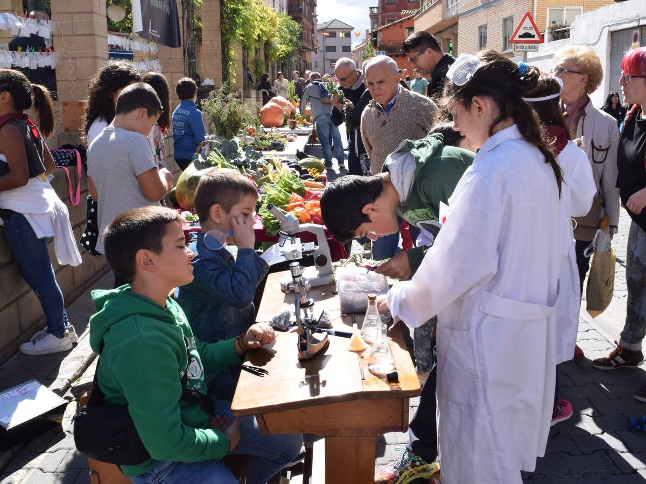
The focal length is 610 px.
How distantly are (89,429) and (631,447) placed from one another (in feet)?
9.17

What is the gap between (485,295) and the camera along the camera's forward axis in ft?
7.02

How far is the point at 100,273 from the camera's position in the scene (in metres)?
6.34

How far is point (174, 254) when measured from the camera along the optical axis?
7.38 ft

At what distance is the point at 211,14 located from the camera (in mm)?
17063

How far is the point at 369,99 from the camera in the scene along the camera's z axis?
7933 millimetres

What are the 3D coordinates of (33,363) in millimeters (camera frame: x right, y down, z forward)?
(-2013, 849, 4299)

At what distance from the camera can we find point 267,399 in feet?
6.68

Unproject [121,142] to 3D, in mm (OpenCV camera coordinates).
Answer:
(-1246, -616, 3816)

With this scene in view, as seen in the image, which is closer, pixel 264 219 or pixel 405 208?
pixel 405 208

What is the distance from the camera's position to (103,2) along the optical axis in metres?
7.32

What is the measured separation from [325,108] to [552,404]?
10074 millimetres

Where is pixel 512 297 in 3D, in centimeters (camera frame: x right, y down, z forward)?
(67, 20, 213)

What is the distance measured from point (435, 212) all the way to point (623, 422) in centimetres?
192

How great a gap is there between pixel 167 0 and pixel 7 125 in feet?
24.8

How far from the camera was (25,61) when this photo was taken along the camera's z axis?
7.38 m

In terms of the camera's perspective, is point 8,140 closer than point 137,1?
Yes

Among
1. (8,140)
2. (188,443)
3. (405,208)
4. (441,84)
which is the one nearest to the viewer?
(188,443)

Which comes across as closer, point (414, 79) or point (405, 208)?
point (405, 208)

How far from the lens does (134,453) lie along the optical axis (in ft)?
6.75

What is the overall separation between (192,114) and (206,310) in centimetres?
509

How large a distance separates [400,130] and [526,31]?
8.84m

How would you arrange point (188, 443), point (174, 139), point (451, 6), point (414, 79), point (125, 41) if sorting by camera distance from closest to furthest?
point (188, 443) → point (174, 139) → point (125, 41) → point (414, 79) → point (451, 6)
